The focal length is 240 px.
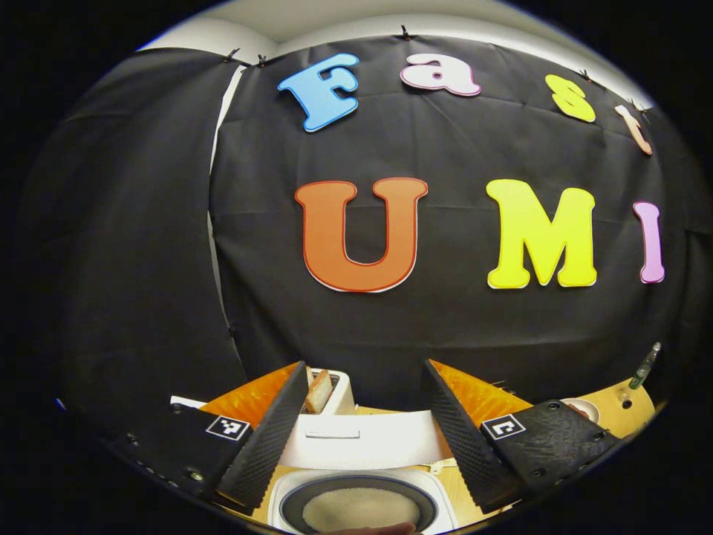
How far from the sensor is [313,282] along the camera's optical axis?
22.37 inches

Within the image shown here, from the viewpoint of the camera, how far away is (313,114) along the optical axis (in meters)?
0.524

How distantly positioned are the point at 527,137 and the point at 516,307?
19.76 inches

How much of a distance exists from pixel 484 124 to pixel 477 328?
0.585 metres

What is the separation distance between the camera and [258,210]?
1.874ft

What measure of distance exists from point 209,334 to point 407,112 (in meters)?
0.852

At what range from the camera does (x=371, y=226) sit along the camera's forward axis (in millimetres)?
541

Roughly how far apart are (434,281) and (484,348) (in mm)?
237

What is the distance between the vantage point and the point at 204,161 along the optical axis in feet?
1.645

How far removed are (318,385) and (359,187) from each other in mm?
492

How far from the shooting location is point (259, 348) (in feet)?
2.093

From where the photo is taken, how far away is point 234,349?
60.6 cm

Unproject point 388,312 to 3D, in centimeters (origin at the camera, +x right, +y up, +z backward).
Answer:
(7.4, -11.8, -53.6)

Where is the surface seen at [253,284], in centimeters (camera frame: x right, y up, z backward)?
(-27.5, -5.2, -59.0)

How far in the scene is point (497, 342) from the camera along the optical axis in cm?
48.1

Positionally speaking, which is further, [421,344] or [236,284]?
[236,284]

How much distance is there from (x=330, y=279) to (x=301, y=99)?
606 millimetres

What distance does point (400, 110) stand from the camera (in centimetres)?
47.9

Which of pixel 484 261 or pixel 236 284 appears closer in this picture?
pixel 484 261

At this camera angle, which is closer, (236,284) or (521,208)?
(521,208)

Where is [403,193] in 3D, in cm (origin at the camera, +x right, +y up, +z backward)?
(10.7, 19.4, -51.5)
